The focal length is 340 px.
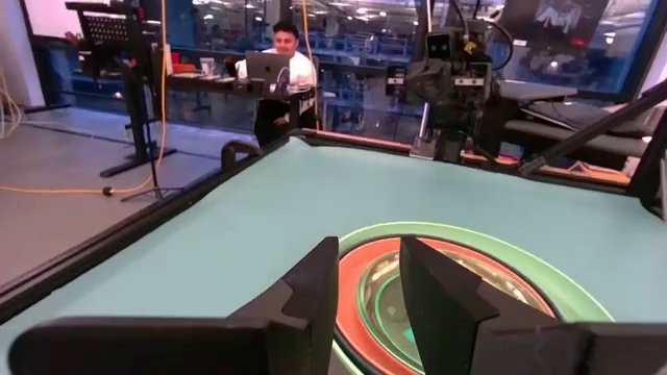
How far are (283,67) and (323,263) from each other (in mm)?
2341

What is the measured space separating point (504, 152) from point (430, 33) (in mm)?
629

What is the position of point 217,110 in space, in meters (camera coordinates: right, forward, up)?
(-1.284, 3.624, 0.861)

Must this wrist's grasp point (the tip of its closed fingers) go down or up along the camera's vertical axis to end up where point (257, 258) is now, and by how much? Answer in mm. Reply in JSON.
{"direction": "down", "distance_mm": 58}

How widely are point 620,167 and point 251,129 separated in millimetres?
3281

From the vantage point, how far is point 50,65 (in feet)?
12.262

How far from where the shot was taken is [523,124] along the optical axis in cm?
97.6

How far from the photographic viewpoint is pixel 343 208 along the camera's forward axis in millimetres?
513

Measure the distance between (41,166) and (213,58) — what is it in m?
1.554

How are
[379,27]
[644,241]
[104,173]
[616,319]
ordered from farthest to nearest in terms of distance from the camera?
[379,27]
[104,173]
[644,241]
[616,319]

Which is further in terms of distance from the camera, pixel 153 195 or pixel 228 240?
pixel 153 195

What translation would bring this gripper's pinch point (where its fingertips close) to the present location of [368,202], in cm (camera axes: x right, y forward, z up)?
(4.1, 42.9, 0.0)

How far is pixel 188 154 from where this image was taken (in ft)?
9.697

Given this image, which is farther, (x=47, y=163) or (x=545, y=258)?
(x=47, y=163)

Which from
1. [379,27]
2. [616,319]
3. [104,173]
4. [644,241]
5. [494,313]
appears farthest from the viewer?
[379,27]

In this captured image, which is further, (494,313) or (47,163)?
(47,163)

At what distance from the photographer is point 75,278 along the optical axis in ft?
1.076

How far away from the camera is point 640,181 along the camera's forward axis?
637 millimetres

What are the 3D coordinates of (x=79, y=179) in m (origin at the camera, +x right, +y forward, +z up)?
(-1.844, 2.397, 0.080)

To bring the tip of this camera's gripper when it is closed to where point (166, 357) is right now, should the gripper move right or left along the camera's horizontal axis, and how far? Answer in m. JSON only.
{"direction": "left", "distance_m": 0.028}

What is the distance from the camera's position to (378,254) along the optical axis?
338 millimetres

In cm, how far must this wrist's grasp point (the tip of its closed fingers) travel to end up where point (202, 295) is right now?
26.8

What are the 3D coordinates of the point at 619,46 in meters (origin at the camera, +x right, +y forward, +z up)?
(2.544, 3.002, 1.300)

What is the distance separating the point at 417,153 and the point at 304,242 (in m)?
0.430

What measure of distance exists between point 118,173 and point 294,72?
1.536 metres

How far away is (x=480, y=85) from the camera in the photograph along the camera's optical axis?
522 millimetres

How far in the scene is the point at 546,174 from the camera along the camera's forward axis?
2.296ft
